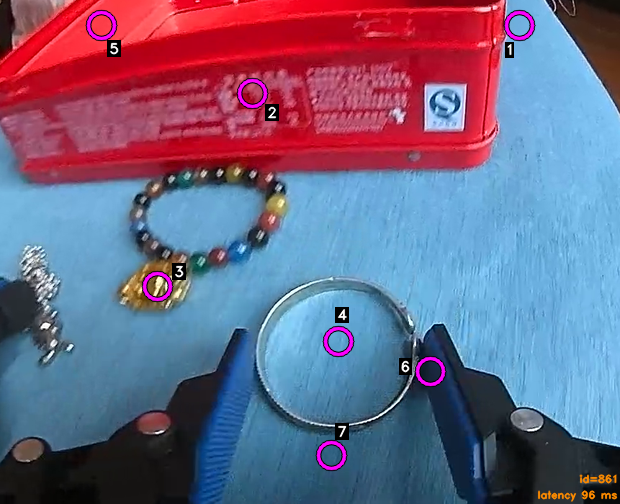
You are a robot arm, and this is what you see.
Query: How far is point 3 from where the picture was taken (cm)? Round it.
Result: approximately 15 cm
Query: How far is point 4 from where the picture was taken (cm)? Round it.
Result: approximately 13 cm
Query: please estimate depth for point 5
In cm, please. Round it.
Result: approximately 26 cm
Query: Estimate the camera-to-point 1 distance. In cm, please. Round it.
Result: approximately 25 cm
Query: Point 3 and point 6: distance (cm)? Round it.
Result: approximately 9 cm
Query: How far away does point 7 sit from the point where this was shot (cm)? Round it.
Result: approximately 11 cm
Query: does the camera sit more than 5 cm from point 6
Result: yes
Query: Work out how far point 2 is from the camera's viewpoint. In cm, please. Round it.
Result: approximately 15 cm
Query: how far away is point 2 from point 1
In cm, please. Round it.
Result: approximately 21 cm
